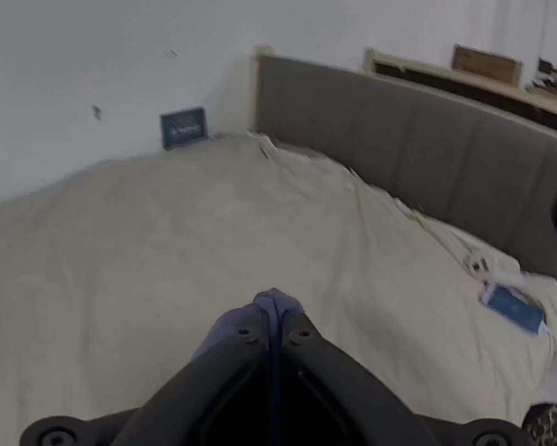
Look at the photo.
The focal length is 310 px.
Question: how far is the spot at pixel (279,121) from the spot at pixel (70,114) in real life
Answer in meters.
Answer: about 0.698 m

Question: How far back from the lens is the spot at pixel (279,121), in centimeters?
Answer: about 103.9 cm

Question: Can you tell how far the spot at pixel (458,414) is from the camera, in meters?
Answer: about 0.359 m

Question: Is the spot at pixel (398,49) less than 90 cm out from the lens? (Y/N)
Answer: N

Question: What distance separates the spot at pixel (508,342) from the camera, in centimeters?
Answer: about 44.4 cm

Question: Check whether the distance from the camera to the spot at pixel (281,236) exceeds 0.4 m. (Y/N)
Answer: Y

